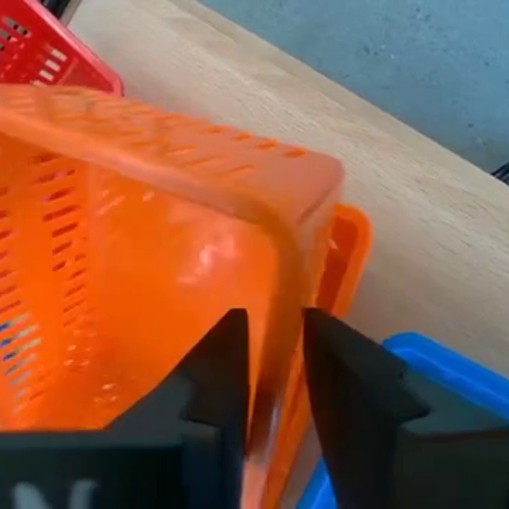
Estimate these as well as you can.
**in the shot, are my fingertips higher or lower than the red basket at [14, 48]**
The fingertips are lower in the shot.

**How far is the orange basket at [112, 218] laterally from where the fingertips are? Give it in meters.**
0.061 m to the left or so.

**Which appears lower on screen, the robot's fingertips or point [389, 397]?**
In the image, point [389, 397] appears lower than the robot's fingertips.

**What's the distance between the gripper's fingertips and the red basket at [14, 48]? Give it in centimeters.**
Looks like 23.5 cm.

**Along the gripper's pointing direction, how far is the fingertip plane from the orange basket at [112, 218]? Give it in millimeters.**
89 mm or so.

